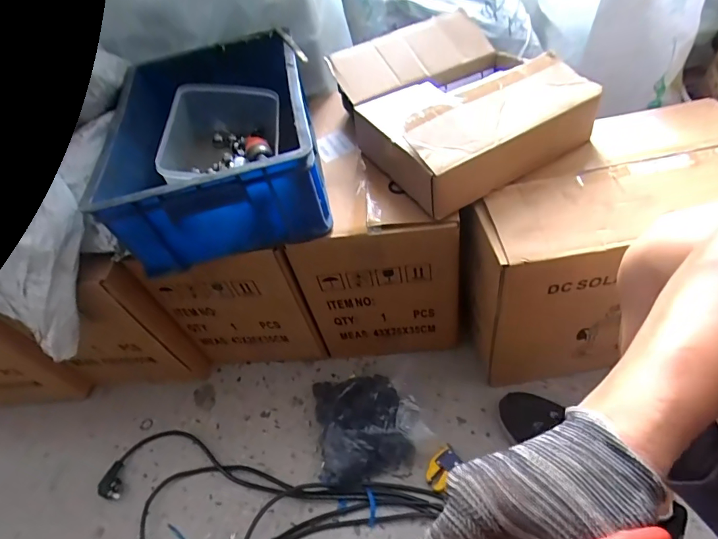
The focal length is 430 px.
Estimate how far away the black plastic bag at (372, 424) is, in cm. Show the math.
Opposite edges: (320, 433), (432, 433)
True size ≈ 20.6 cm
Size in pixels = 432 - 320 = 112 px
Depth = focal length × true size / size in pixels = 430 × 20.6 / 112 = 79.1 cm
